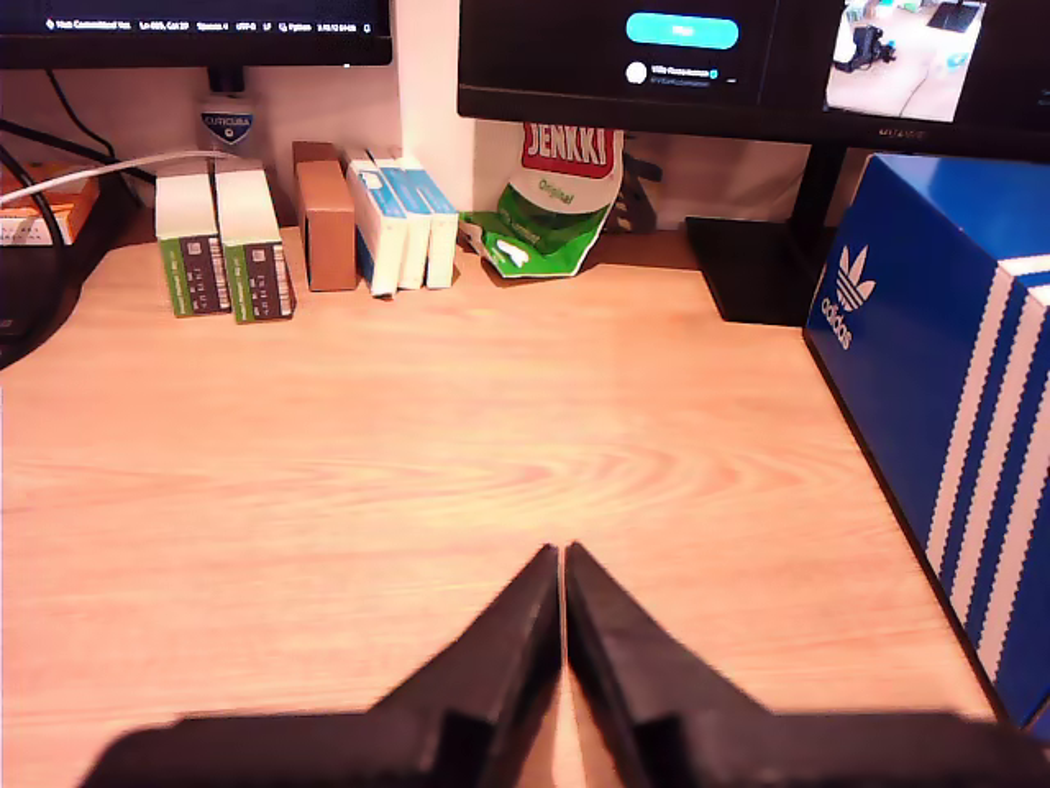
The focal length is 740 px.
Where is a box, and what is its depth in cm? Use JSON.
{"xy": [187, 233], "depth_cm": 41.0}
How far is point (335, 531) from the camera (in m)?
0.303
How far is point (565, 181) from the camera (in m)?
0.546
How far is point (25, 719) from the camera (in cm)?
22.5
